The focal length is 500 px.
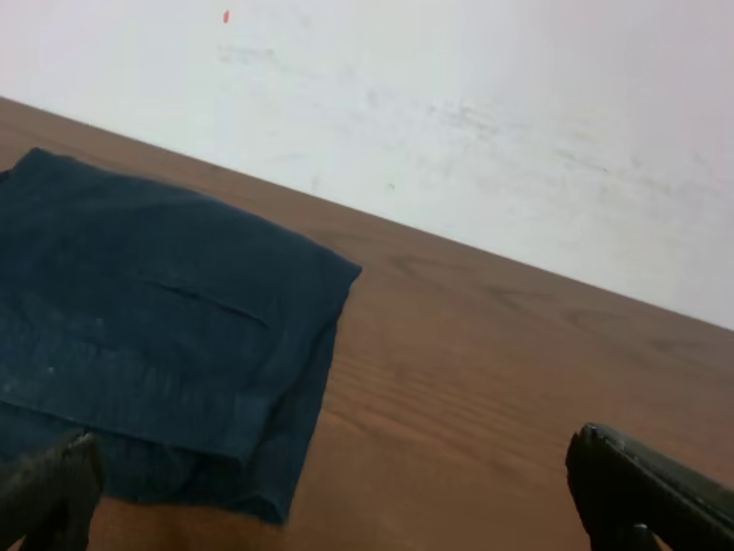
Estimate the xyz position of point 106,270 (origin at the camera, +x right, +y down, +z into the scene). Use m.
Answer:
(-0.159, -0.003, 0.292)

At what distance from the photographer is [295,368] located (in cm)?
30.8

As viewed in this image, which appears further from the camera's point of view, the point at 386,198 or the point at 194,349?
the point at 386,198

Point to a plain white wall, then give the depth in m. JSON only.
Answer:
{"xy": [534, 124], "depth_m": 0.539}

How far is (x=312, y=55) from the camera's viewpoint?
1.672 feet

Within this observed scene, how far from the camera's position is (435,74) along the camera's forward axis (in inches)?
20.35

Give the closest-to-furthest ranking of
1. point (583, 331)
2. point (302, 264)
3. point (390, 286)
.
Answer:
1. point (302, 264)
2. point (390, 286)
3. point (583, 331)

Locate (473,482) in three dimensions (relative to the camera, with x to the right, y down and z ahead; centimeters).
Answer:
(6.6, 12.9, 31.3)

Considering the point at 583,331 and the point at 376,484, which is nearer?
the point at 376,484

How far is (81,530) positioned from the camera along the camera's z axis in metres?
0.086

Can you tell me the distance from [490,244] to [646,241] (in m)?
0.180

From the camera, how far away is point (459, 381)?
0.390 metres

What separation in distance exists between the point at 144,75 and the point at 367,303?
354mm

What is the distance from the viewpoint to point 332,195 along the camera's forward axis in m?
0.587

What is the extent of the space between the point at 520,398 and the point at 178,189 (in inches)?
12.74

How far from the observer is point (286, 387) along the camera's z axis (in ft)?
0.960

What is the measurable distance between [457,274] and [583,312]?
14.8 cm

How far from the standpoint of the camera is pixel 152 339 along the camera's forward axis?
0.891ft
